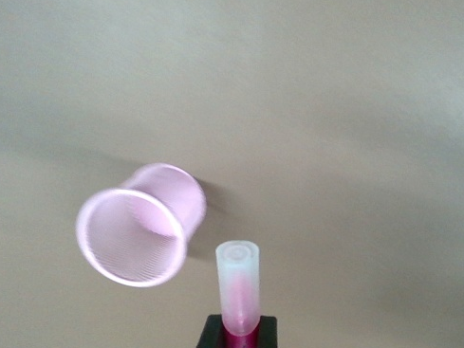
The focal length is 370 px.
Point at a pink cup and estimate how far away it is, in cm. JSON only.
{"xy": [135, 228], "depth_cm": 38.9}
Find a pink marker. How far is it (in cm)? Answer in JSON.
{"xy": [236, 256], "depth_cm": 13.2}
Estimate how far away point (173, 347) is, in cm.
46.6
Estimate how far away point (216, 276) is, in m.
0.425
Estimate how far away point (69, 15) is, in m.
0.334
